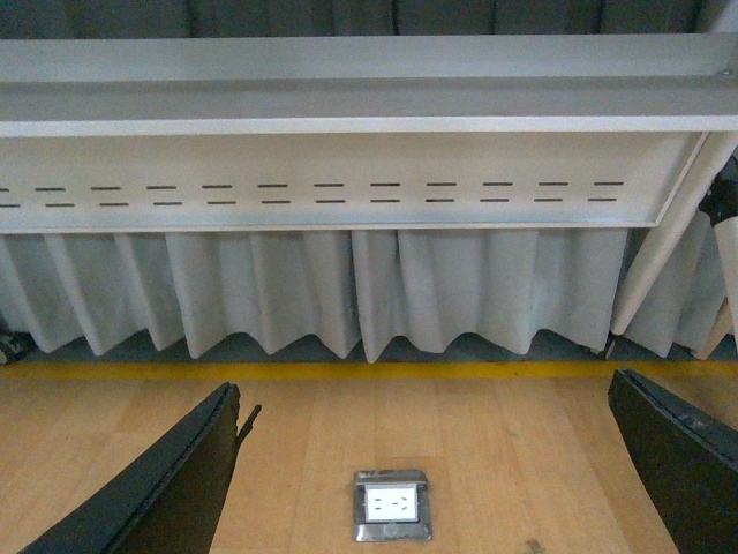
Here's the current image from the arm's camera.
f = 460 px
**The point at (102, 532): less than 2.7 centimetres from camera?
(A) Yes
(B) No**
(B)

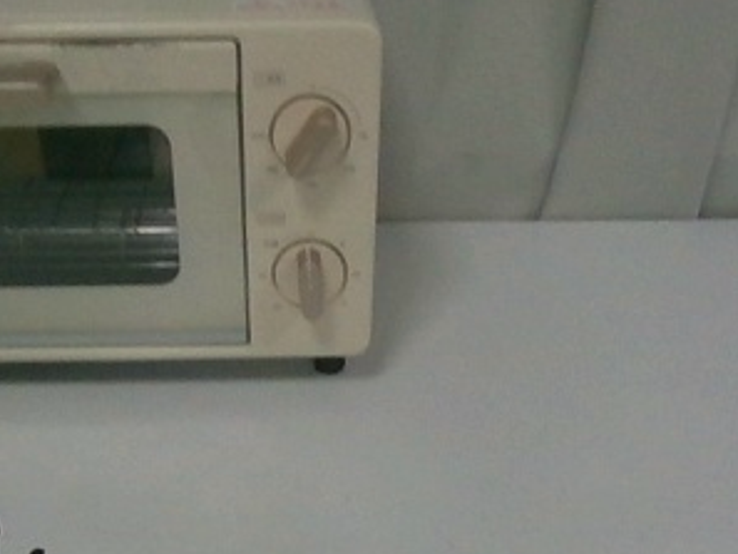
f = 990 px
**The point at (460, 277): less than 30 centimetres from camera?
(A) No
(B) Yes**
(A)

